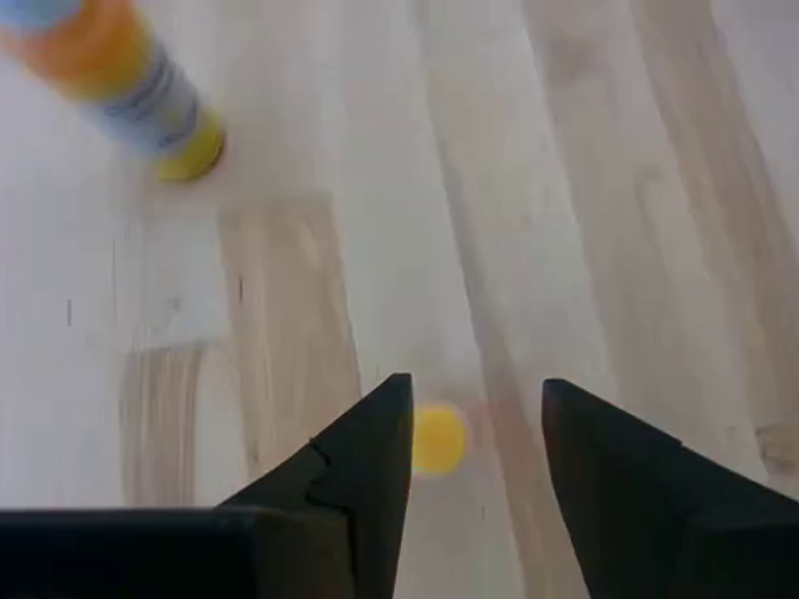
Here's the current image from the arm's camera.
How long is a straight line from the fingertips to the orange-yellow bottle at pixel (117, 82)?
13.3 centimeters

